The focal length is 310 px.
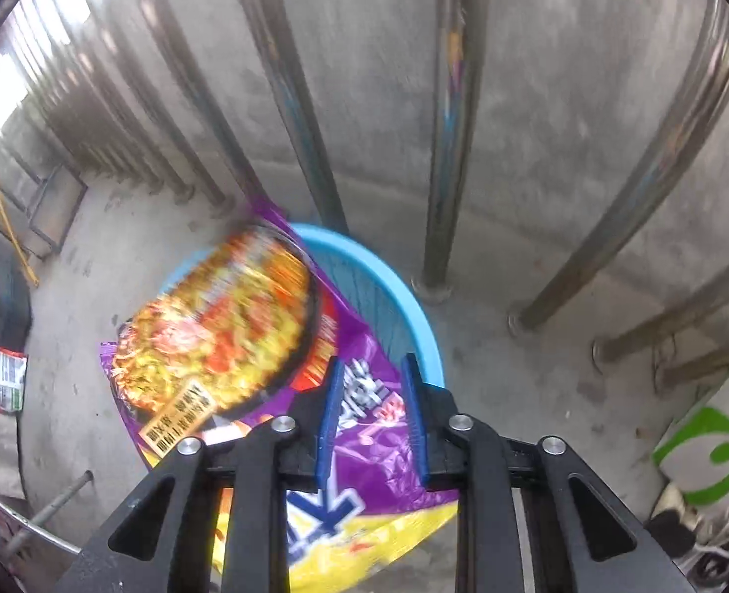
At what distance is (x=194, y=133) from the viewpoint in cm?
51.4

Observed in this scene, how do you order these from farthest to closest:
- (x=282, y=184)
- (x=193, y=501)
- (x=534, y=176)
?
1. (x=282, y=184)
2. (x=534, y=176)
3. (x=193, y=501)

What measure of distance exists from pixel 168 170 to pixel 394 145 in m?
0.558

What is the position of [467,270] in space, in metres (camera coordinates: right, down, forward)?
(0.147, -0.036, 0.415)

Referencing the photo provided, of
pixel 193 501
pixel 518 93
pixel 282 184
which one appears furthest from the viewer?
pixel 282 184

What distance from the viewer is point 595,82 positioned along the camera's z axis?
17.7 cm

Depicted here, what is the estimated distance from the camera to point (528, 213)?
1.253 feet

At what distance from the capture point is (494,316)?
38.4 cm

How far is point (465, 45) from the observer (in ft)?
0.415

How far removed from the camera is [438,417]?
7.5cm

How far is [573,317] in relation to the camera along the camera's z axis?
1.195 feet

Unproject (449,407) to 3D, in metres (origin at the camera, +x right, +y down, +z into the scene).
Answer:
(0.024, 0.031, 0.079)

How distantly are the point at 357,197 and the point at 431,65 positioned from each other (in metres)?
0.268

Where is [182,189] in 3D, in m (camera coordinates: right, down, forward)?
(-0.434, -0.249, 0.597)

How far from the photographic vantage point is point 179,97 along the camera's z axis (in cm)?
42.8

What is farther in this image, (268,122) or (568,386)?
(268,122)

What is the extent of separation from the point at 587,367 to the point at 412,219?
13.77 inches

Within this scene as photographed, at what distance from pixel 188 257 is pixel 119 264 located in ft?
0.823

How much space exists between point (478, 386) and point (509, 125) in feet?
1.041

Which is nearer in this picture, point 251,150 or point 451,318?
point 451,318

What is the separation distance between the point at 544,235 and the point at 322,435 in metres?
0.458

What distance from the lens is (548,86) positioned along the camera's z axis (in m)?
0.213

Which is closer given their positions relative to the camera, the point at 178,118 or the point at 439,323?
the point at 439,323
